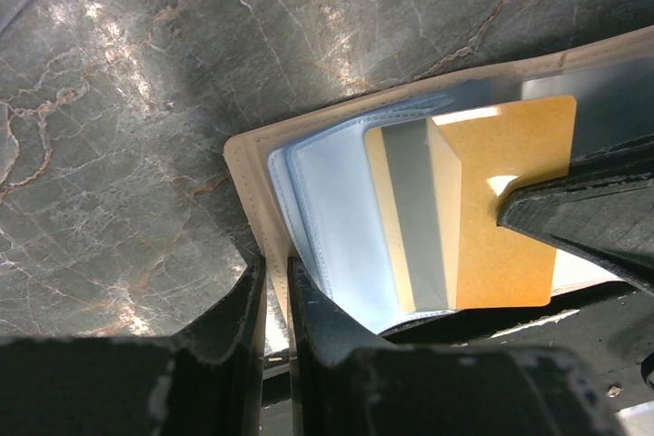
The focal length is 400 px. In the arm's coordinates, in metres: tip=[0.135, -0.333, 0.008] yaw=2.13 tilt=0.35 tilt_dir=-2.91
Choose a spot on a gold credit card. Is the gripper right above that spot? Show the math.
Gold credit card: at (510, 263)
Spot straight below the gripper: (275, 264)
Offset right in the picture ≈ 0.077 m
Offset up in the picture ≈ 0.012 m
Picture right, in the arm's axes = (cos(yaw), sin(yaw)) = (cos(2.13), sin(2.13)) = (-0.531, 0.848)
Picture up, in the arm's axes = (-sin(yaw), cos(yaw)) = (-0.848, -0.531)
Move = offset right × picture right + offset up × picture up = 0.077 × (-0.531, 0.848) + 0.012 × (-0.848, -0.531) = (-0.051, 0.059) m
Target = tip + move = (0.135, -0.333) + (-0.051, 0.059) = (0.084, -0.274) m
Length of the move = √((-0.051)² + 0.059²) = 0.078 m
Lined up (within 0.02 m)? 0.078 ≥ 0.02, so no
